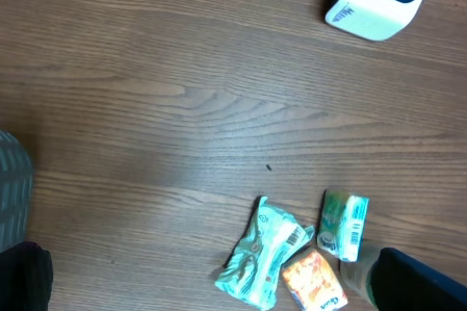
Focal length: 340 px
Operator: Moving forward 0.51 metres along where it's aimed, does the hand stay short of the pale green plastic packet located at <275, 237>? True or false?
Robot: False
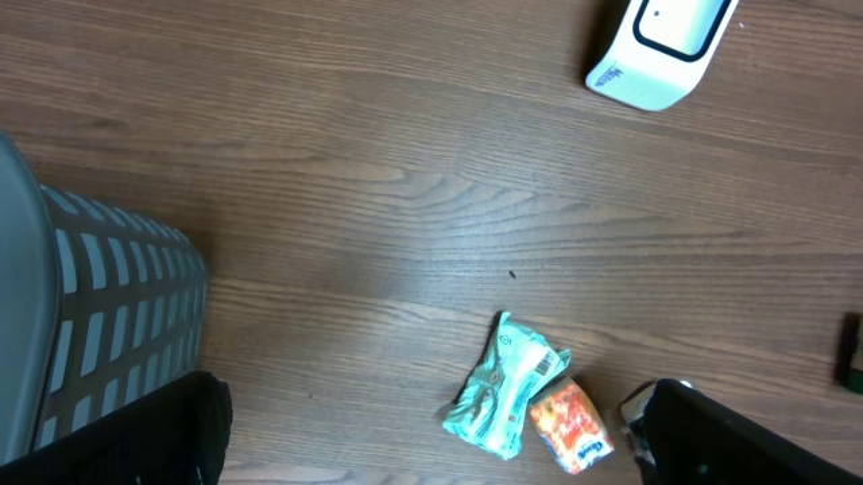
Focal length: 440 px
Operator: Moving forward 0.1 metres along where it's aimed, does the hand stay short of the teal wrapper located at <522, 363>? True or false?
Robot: True
